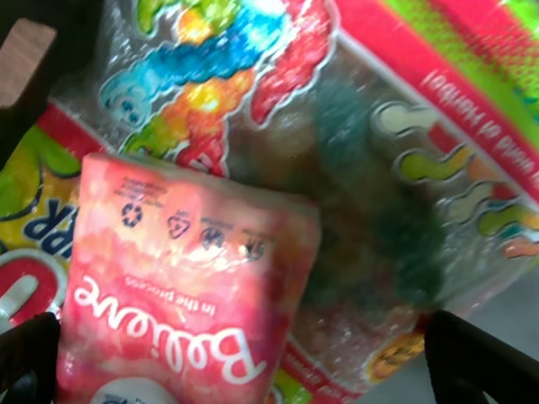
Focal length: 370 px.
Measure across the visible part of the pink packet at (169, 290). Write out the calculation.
Real size ≈ 5.1 cm
Edge pixels: (70, 277), (296, 308)
Apparent size = √((296 - 70)² + (308 - 277)²) = 228 px
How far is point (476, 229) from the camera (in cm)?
8.5
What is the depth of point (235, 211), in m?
0.07
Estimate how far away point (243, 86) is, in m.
0.08
